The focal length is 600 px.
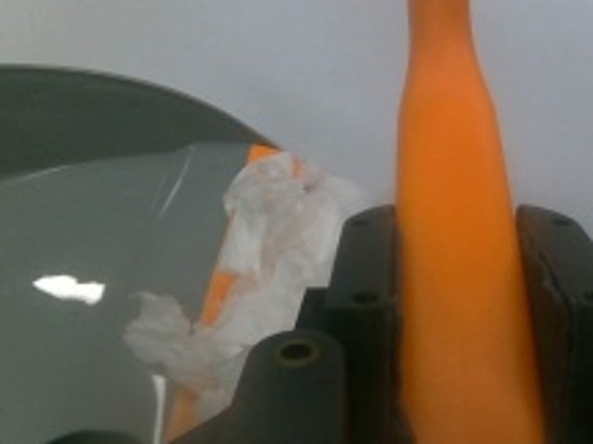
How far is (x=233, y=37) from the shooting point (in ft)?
0.88

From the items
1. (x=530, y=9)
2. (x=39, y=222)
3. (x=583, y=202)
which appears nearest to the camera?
(x=583, y=202)

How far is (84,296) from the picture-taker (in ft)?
0.62

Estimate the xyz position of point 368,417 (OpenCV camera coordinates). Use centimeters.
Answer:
(1.0, 2.6, 7.9)

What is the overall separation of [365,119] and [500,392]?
6.19 inches

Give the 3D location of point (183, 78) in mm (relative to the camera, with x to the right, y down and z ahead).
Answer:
(-44, -58, 252)

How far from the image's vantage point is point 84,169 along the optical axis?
0.22 meters

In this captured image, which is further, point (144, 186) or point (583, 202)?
point (144, 186)

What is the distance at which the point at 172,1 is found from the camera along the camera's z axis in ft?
0.95

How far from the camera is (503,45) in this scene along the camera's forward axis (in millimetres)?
244

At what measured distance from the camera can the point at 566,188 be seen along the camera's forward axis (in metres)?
0.19

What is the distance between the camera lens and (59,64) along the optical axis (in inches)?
10.48

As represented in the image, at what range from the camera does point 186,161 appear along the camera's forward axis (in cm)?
21.9

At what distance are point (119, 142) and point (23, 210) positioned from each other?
0.04 m

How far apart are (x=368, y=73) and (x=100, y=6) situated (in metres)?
0.13

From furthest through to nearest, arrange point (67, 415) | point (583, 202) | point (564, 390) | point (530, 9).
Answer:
point (530, 9) → point (583, 202) → point (67, 415) → point (564, 390)

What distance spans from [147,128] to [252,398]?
171mm

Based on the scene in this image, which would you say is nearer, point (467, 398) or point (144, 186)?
point (467, 398)

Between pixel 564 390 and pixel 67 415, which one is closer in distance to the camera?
pixel 564 390

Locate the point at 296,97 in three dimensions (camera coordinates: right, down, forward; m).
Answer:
(0.001, -0.048, 0.236)

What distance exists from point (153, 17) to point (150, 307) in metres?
0.16

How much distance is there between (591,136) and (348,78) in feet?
0.32

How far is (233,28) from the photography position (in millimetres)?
271
